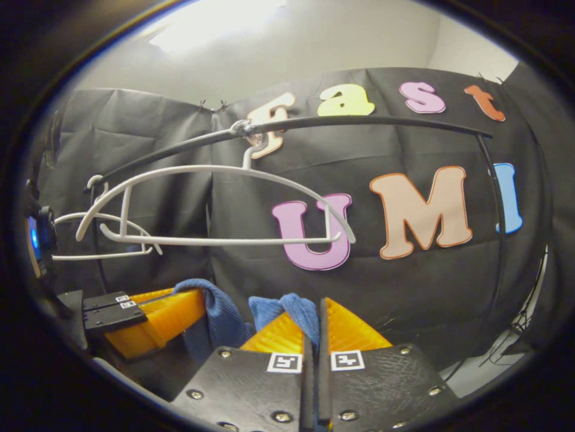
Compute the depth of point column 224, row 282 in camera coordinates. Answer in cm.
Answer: Roughly 80.6cm from the viewpoint.
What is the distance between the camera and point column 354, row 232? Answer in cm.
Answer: Depth: 59.7cm.
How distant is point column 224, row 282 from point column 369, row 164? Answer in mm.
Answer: roughly 821mm
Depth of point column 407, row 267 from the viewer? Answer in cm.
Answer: Roughly 51.3cm.
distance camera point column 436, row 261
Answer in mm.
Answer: It's roughly 469mm from the lens.
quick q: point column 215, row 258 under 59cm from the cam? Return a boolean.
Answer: False
